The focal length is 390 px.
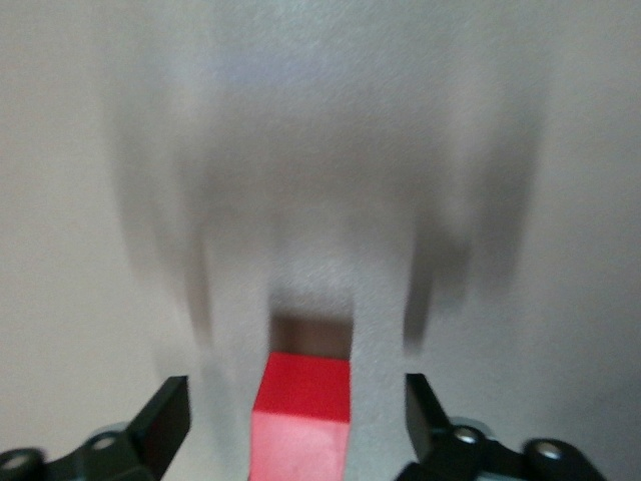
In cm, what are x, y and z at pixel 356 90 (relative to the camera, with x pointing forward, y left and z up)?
(13.1, -1.1, 5.1)

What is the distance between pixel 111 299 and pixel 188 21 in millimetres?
113

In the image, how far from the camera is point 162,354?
0.171 meters

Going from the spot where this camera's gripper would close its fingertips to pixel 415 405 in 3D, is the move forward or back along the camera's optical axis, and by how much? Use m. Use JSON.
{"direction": "back", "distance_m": 0.032}

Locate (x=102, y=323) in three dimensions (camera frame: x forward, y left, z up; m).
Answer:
(0.168, 0.096, -0.035)

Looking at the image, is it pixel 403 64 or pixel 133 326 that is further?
pixel 133 326

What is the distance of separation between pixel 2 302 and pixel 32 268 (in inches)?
0.95

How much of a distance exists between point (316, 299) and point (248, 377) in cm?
5.1

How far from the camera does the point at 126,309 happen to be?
164 mm

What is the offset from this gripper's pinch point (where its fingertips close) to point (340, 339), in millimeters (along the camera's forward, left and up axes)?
(0, -18, 19)

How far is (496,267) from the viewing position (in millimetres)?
150

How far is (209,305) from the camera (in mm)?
162

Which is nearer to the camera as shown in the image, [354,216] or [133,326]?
[354,216]

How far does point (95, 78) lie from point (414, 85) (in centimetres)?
11.0

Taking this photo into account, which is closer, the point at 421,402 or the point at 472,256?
the point at 421,402

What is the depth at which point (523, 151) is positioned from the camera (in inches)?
5.29

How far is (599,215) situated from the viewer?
141mm

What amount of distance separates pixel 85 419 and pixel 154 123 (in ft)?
0.485

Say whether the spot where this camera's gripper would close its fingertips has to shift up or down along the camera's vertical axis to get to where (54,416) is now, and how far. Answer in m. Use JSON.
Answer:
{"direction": "down", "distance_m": 0.025}

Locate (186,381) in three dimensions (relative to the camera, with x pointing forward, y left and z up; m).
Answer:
(0.148, 0.052, -0.053)

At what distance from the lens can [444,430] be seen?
0.368 feet

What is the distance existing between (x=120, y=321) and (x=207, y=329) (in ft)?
0.126

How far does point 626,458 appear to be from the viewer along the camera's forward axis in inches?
7.02

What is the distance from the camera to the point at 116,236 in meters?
0.154

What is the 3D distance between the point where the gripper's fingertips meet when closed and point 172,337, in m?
0.058
